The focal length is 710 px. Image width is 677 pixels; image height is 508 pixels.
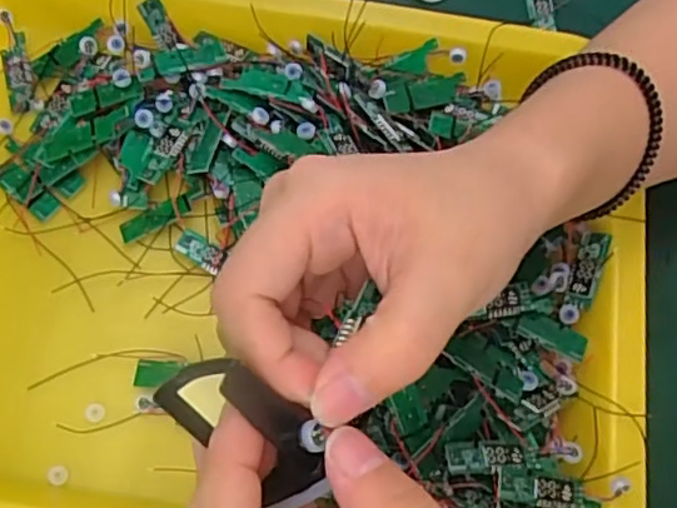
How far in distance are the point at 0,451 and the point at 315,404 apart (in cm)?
17.4

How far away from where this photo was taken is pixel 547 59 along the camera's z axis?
0.346 meters

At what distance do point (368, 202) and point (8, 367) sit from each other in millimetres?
191

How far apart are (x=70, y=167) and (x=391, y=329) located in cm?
20.9

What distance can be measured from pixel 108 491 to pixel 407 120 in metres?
0.208

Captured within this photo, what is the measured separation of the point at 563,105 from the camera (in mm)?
250

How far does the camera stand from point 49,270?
30.7cm

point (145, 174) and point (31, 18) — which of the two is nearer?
point (145, 174)

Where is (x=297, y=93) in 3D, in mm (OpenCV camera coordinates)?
(-20, -73, 328)

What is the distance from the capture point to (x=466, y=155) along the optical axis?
21.4cm

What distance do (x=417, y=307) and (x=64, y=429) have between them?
0.180m

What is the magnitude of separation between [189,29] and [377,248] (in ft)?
0.679

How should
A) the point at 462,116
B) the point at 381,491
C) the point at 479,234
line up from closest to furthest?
the point at 381,491
the point at 479,234
the point at 462,116

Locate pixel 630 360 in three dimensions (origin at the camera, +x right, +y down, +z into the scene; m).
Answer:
(0.117, 0.043, 0.293)

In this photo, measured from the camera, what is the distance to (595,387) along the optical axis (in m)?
0.294

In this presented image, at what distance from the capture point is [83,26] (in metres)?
0.351

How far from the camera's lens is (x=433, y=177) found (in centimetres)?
19.9

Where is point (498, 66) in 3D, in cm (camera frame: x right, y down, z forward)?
(7.4, -8.7, 34.3)

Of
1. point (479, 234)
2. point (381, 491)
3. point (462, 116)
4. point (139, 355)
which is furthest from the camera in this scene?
point (462, 116)

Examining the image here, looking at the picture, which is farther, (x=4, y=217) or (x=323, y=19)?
(x=323, y=19)

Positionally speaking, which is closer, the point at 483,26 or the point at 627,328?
the point at 627,328

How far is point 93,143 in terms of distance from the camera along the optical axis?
1.046 feet

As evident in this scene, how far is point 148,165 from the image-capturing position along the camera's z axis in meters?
0.318
